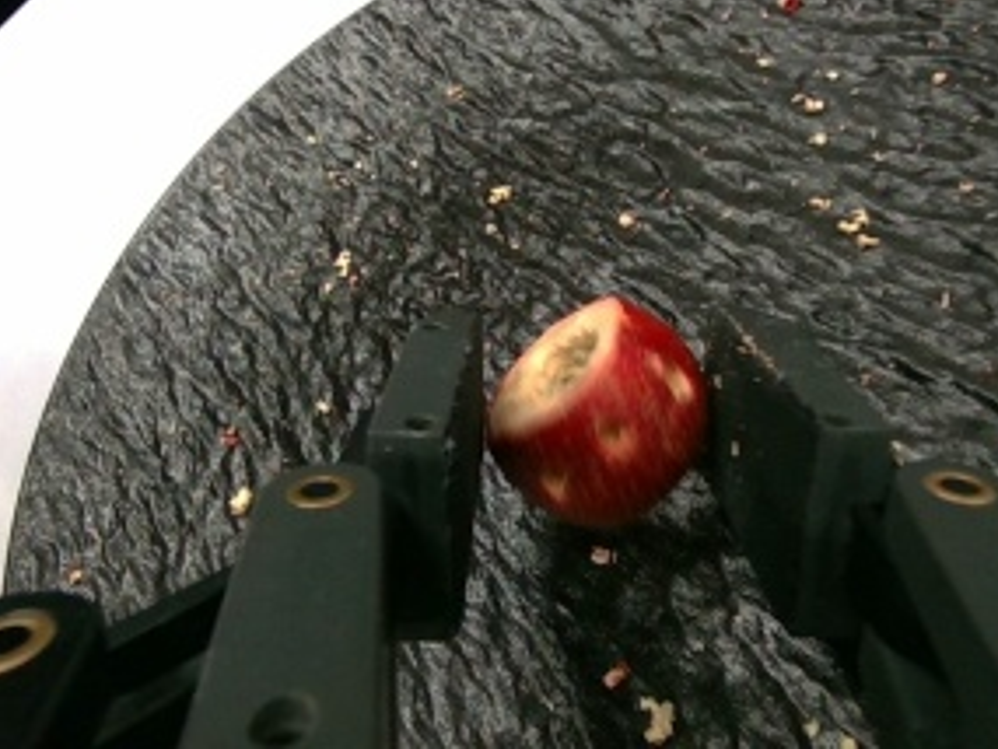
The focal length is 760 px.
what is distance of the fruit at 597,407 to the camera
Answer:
0.087 m.
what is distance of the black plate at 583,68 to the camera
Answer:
0.158 m.
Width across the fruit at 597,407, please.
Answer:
0.026 m.
